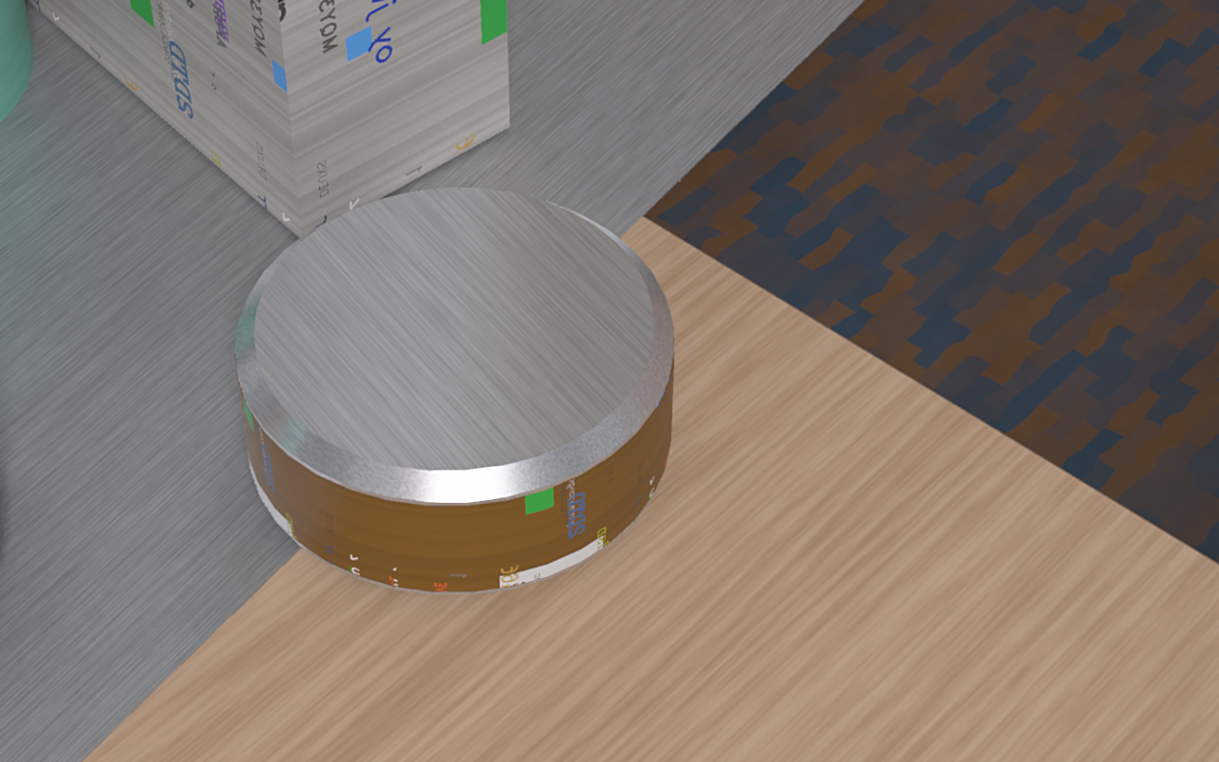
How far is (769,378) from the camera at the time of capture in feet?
1.778

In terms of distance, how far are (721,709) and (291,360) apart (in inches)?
4.11

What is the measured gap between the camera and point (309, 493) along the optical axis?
48.8 cm

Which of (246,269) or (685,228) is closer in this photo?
(246,269)

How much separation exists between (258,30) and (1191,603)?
21.9 centimetres

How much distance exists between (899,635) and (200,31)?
0.197m

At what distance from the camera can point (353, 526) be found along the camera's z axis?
0.487 metres

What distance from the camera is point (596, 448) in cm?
48.4

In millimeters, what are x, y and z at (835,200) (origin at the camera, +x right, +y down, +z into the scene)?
(159, -127, 1836)

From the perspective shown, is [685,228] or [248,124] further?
[685,228]

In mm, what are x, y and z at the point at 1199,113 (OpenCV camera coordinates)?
(430, -195, 1904)

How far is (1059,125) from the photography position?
1893mm

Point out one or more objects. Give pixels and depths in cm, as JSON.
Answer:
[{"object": "can", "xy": [456, 390], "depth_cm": 49.0}]

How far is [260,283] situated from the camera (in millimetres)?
513

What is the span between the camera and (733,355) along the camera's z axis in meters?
0.546

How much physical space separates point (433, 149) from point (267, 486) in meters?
0.109

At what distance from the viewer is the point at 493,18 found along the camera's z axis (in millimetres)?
568

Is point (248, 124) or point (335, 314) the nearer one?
point (335, 314)
